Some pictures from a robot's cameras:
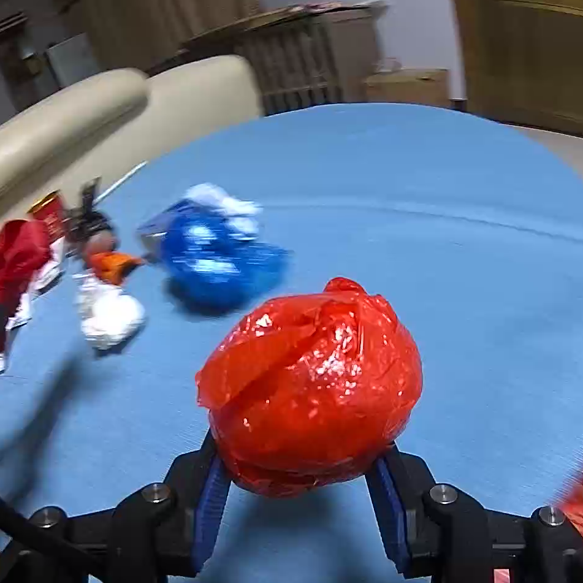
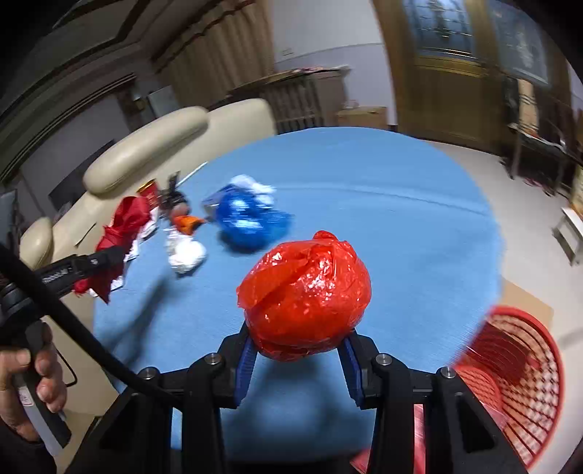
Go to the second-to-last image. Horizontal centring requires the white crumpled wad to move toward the right.
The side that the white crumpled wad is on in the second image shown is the left.
